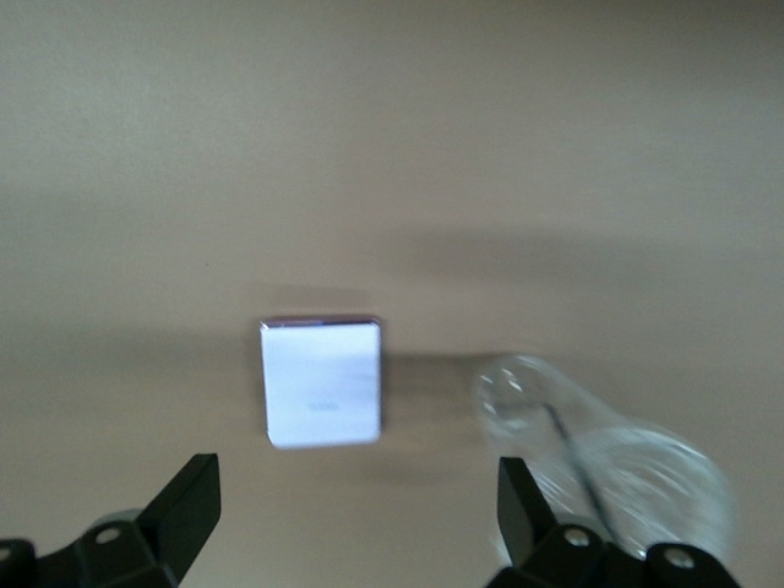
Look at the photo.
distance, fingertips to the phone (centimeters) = 16
